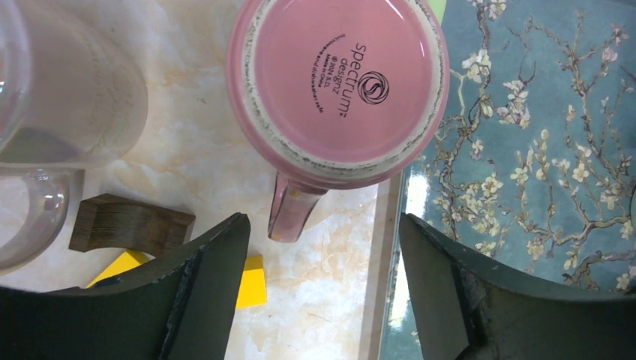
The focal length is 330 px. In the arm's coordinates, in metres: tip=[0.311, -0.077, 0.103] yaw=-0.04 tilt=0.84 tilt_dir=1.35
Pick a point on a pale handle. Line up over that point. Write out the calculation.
Pale handle: at (297, 196)
Going straight down, the gripper lands at: (299, 200)
Error right in the image ~ -0.011 m
Error up in the image ~ 0.012 m
Image right, in the arm's axes = (cos(yaw), sin(yaw)) = (cos(-0.04), sin(-0.04)) = (0.999, -0.040)
Image up, in the arm's axes = (-sin(yaw), cos(yaw)) = (0.040, 0.999)
Move = error right * image right + error up * image up = -0.011 * (0.999, -0.040) + 0.012 * (0.040, 0.999) = (-0.011, 0.012) m
New position = tip + move = (0.311, -0.077) + (-0.011, 0.012) = (0.300, -0.065) m
Distance to move = sqrt((-0.011)**2 + 0.012**2) = 0.016 m
Lined up before moving (within 0.02 m)? 0.016 < 0.02, so yes
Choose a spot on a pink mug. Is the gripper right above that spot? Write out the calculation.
Pink mug: at (338, 63)
Going straight down, the gripper lands at: (299, 200)
Error right in the image ~ -0.002 m
Error up in the image ~ 0.063 m
Image right, in the arm's axes = (cos(yaw), sin(yaw)) = (cos(-0.04), sin(-0.04)) = (0.999, -0.040)
Image up, in the arm's axes = (-sin(yaw), cos(yaw)) = (0.040, 0.999)
Move = error right * image right + error up * image up = -0.002 * (0.999, -0.040) + 0.063 * (0.040, 0.999) = (0.001, 0.063) m
New position = tip + move = (0.311, -0.077) + (0.001, 0.063) = (0.312, -0.014) m
Distance to move = sqrt(0.001**2 + 0.063**2) = 0.063 m
Lined up (within 0.02 m)? 0.063 >= 0.02, so no
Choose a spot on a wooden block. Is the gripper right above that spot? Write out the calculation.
Wooden block: at (122, 223)
Going straight down, the gripper lands at: (299, 200)
Error right in the image ~ -0.113 m
Error up in the image ~ -0.011 m
Image right, in the arm's axes = (cos(yaw), sin(yaw)) = (cos(-0.04), sin(-0.04)) = (0.999, -0.040)
Image up, in the arm's axes = (-sin(yaw), cos(yaw)) = (0.040, 0.999)
Move = error right * image right + error up * image up = -0.113 * (0.999, -0.040) + (-0.011) * (0.040, 0.999) = (-0.113, -0.006) m
New position = tip + move = (0.311, -0.077) + (-0.113, -0.006) = (0.198, -0.083) m
Distance to move = sqrt((-0.113)**2 + (-0.006)**2) = 0.113 m
Lined up (within 0.02 m)? 0.113 >= 0.02, so no
